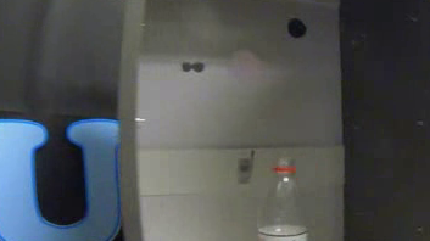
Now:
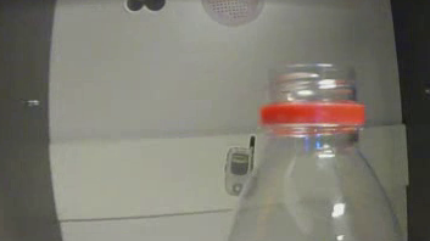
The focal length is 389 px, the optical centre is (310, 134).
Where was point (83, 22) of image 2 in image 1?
[154, 76]
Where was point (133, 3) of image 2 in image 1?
[185, 66]
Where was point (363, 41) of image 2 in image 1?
[321, 93]
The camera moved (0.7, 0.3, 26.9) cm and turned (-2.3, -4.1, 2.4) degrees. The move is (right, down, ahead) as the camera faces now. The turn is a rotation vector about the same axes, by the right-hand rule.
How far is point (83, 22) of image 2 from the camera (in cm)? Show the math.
In image 1: (154, 76)
Lens distortion: too large to triangulate
Estimated depth ≈ 30.3 cm
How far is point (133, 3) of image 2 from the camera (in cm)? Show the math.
In image 1: (185, 66)
Lens distortion: too large to triangulate
Estimated depth ≈ 32.2 cm
